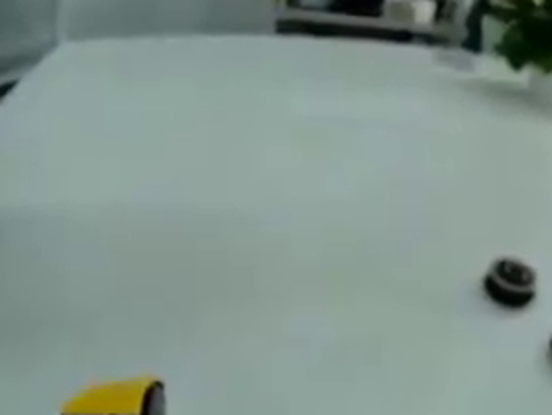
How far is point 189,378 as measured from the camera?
23.2 centimetres

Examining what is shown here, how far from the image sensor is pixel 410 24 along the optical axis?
2331 mm

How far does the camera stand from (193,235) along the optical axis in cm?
34.8

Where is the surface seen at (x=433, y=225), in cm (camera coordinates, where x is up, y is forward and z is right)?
(-1.8, 37.6, 14.7)

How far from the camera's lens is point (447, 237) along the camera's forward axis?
1.179 ft

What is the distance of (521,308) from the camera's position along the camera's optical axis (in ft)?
0.91

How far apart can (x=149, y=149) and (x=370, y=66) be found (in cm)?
63.6

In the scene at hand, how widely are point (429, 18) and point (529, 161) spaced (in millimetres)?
2414

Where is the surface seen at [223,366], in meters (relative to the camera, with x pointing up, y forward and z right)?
(-0.094, 0.241, -0.035)

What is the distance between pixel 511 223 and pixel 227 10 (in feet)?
3.85

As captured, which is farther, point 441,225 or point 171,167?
point 171,167

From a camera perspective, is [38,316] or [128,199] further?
[128,199]

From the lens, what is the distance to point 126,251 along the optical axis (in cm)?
32.6

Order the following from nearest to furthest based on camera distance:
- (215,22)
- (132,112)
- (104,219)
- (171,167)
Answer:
(104,219) < (171,167) < (132,112) < (215,22)

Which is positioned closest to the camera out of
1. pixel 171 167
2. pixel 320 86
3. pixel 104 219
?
pixel 104 219

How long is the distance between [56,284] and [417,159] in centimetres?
42.3

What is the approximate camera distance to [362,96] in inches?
27.88

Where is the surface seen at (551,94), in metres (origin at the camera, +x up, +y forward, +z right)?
(0.259, 0.781, 0.611)

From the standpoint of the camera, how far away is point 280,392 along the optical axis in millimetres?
226

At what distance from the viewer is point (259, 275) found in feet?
1.02

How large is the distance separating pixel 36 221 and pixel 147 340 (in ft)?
0.60

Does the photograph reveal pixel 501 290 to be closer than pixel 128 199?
Yes

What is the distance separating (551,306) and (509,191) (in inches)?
7.94
